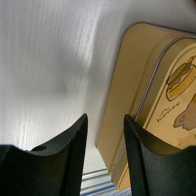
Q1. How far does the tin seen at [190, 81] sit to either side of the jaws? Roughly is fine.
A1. right by 3 inches

